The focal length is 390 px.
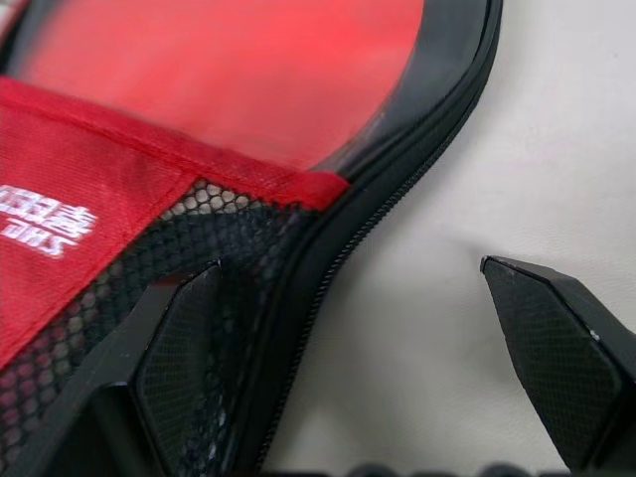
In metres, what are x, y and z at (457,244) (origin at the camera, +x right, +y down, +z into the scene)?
(0.042, 0.002, 0.114)

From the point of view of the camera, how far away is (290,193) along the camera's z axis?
100mm

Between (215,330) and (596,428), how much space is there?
77 millimetres

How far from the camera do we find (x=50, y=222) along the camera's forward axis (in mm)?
123

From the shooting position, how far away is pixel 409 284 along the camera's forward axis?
0.113 m

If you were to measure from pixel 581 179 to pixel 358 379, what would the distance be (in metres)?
0.088

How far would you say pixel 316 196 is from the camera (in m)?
0.098

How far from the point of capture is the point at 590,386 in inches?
2.53

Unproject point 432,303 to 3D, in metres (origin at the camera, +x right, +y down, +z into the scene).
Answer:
(0.034, 0.018, 0.110)

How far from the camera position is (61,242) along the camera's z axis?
0.368ft

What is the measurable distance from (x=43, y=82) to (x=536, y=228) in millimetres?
185

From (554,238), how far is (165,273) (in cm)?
10.8

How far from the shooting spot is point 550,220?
0.370 ft

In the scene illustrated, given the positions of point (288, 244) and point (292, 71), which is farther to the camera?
point (292, 71)

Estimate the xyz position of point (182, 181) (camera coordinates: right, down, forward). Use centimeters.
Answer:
(-3.8, -1.7, 11.5)

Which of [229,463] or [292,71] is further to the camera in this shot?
[292,71]

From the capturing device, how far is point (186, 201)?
11.0cm

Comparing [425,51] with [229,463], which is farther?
[425,51]

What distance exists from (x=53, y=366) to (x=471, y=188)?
125 millimetres

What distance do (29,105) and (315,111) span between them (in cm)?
10.8

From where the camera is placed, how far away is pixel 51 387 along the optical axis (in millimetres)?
97
